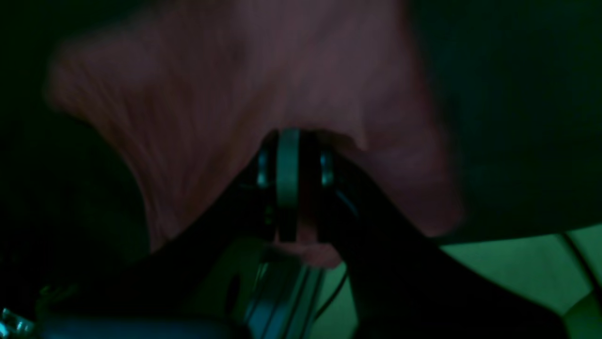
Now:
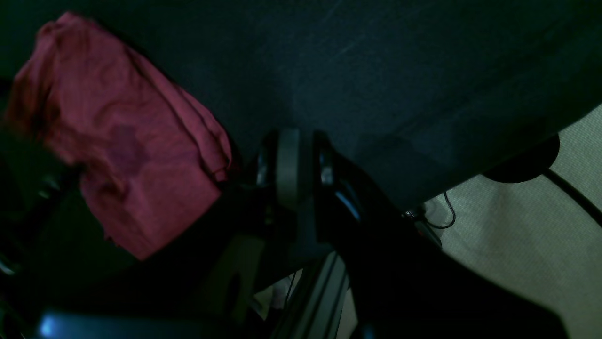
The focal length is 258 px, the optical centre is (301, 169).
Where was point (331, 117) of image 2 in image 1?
[483, 103]
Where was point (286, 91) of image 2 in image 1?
[434, 40]
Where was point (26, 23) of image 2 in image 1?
out of view
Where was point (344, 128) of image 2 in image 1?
[491, 125]
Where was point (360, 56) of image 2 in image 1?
[583, 31]
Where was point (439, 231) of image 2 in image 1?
hidden
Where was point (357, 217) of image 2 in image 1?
on the gripper
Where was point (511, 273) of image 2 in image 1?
hidden
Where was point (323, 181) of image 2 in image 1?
on the gripper
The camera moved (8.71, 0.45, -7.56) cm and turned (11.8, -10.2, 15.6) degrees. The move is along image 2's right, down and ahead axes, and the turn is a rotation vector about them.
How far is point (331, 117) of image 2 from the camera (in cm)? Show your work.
In image 1: (483, 103)
Lens distortion: small
With the camera's turn undone = (483, 103) rotated by (-11.8, 10.2, -15.6) degrees = (528, 95)
Shift in x = 528 - 331 = 197 px
Pixels from centre = 528 - 301 = 227 px
Depth = (focal length * move right - pixels from centre * move ahead) / shift = (258 * 8.71 - 227 * (-7.56)) / 197 = (2247.18 - (-1716.12)) / 197 = 3963.3 / 197 = 20.1 cm
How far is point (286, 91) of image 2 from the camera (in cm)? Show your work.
In image 1: (434, 40)
Lens distortion: small
With the camera's turn undone = (434, 40) rotated by (-11.8, 10.2, -15.6) degrees = (447, 55)
Shift in x = 447 - 286 = 161 px
Pixels from centre = 447 - 301 = 146 px
Depth = (focal length * move right - pixels from centre * move ahead) / shift = (258 * 8.71 - 146 * (-7.56)) / 161 = (2247.18 - (-1103.76)) / 161 = 3350.94 / 161 = 20.8 cm
